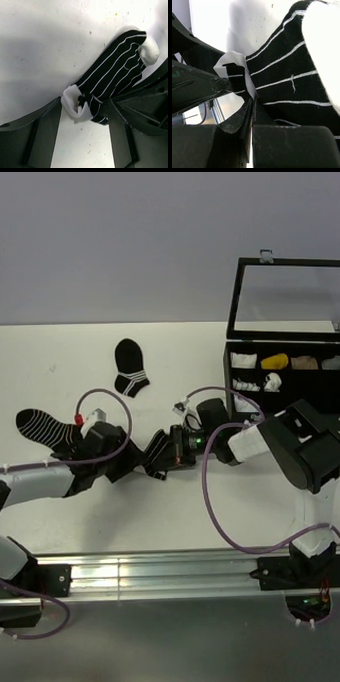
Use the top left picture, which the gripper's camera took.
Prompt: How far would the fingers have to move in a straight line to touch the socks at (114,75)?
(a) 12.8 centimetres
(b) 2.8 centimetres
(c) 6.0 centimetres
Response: c

